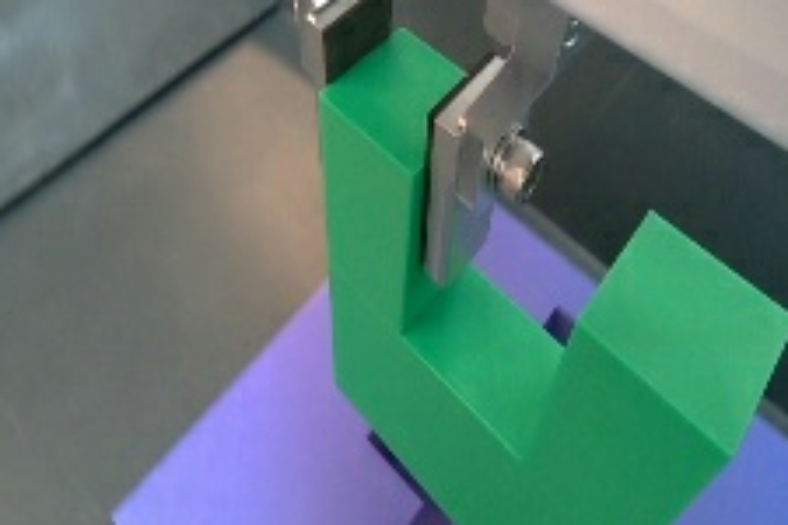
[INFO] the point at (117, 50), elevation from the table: 0.03 metres
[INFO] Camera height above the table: 0.29 metres
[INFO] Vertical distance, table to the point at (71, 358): 0.00 metres
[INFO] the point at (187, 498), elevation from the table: 0.05 metres
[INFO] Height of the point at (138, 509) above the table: 0.05 metres
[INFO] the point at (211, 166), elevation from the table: 0.00 metres
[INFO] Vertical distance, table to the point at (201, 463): 0.05 metres
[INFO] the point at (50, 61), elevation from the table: 0.04 metres
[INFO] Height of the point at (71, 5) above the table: 0.05 metres
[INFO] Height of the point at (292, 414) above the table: 0.05 metres
